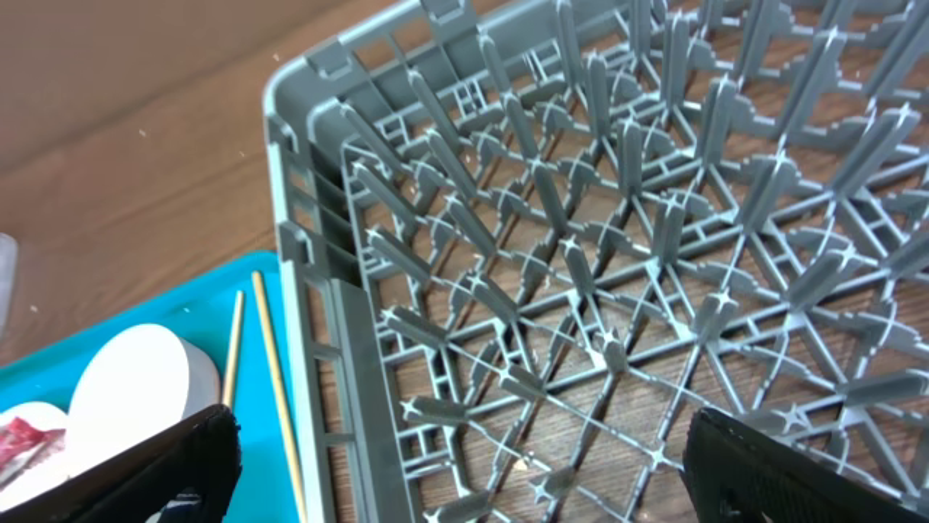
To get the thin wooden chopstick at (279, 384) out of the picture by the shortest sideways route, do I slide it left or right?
left
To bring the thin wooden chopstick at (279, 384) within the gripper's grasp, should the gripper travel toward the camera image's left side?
yes
